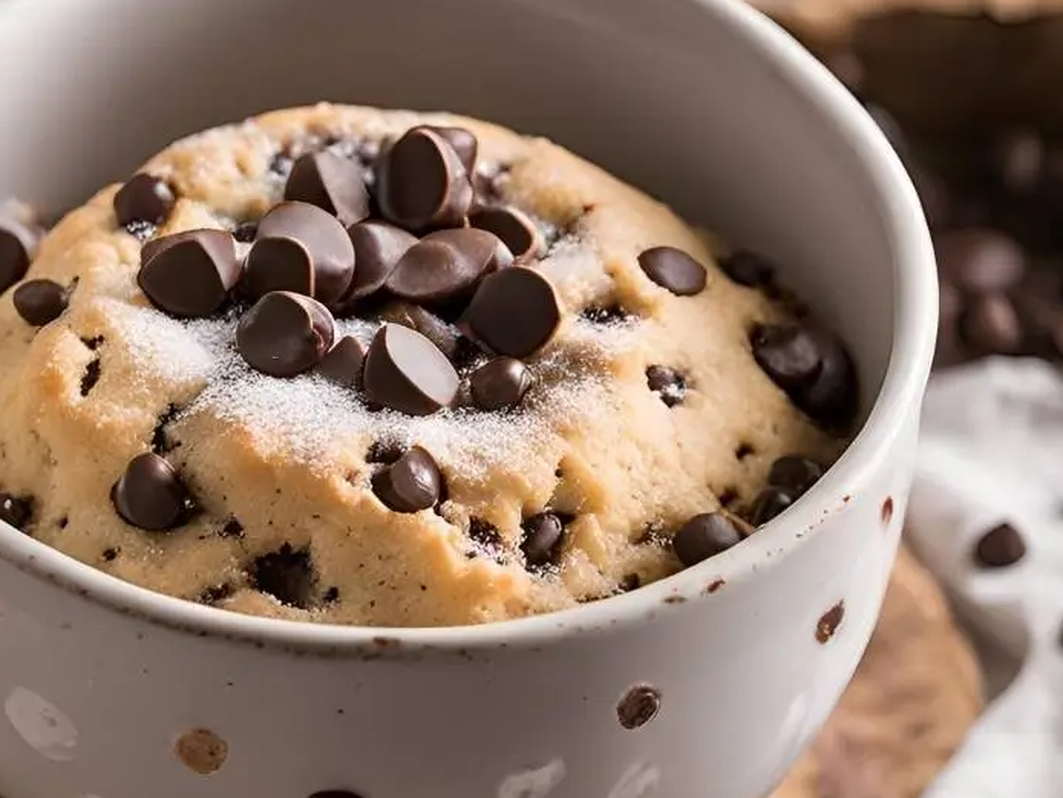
measured depth of the chocolate chip @ column 446, row 265 ... 30 centimeters.
the chocolate chip @ column 446, row 265 size along longest axis ... 1 centimeter.
